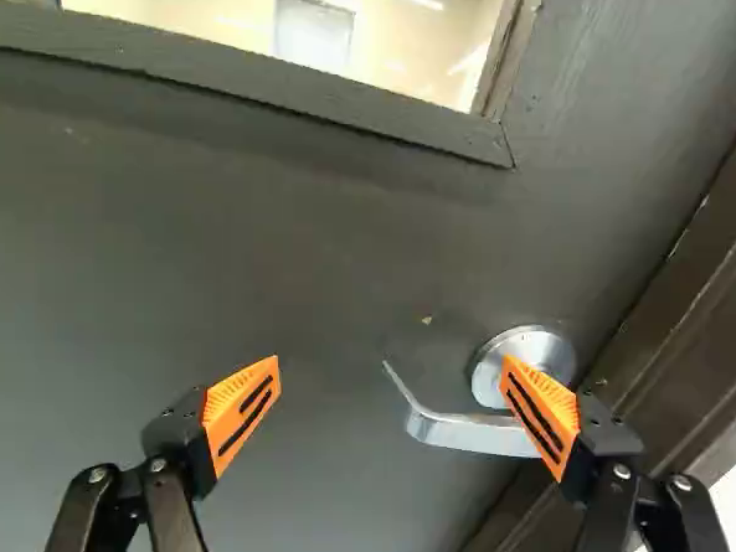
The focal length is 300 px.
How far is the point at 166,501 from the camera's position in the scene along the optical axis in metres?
0.091

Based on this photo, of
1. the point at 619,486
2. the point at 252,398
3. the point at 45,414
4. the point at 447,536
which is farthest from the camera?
the point at 447,536

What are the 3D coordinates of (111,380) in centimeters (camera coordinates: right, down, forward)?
(-19.8, 8.1, 23.1)

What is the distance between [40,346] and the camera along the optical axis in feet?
0.718

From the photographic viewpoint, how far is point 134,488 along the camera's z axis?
101 mm

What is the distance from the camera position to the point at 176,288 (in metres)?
0.203

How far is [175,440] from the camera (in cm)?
10.6

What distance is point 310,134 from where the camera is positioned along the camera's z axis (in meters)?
0.170

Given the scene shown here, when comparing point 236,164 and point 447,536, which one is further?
point 447,536

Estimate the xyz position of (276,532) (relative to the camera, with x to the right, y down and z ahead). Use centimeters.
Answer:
(-10.5, 29.2, 32.1)

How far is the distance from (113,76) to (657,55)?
28.5 centimetres

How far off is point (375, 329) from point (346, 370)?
0.044 m

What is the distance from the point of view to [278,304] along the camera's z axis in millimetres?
210

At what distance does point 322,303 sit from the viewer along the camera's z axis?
211 millimetres

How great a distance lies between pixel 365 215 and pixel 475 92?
0.092 meters

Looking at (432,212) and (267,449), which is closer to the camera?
(432,212)

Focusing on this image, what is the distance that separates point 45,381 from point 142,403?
0.072m

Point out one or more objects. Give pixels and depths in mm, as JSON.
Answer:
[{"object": "handle", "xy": [472, 436], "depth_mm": 172}]
